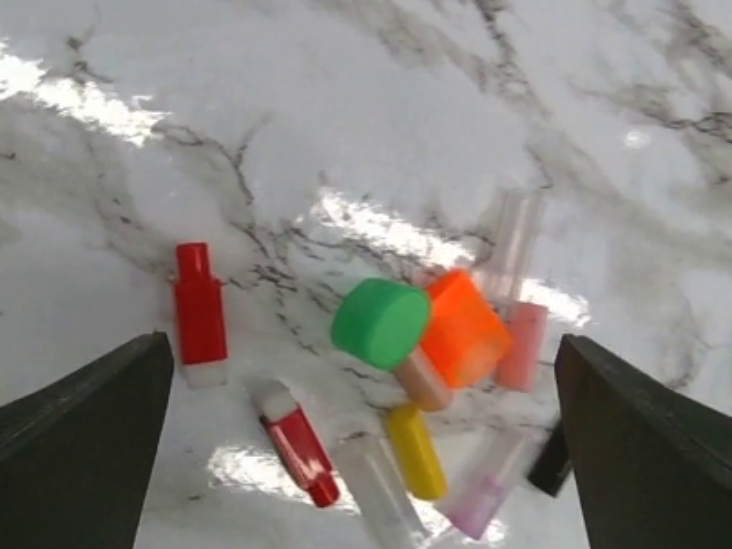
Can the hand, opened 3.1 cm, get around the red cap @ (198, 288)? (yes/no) Yes.
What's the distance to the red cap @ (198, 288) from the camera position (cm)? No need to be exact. About 20 cm.
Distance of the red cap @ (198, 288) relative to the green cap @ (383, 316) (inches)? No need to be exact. About 2 in apart.
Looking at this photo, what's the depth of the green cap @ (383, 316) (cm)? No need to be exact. It's roughly 20 cm from the lens.
